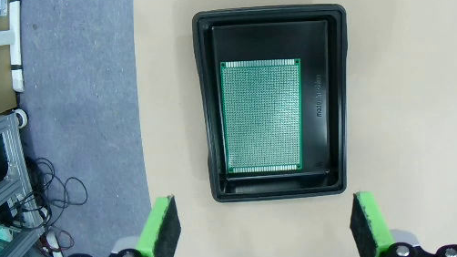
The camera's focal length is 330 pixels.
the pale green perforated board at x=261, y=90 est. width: 7.8 cm
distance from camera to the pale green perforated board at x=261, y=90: 32.5 cm
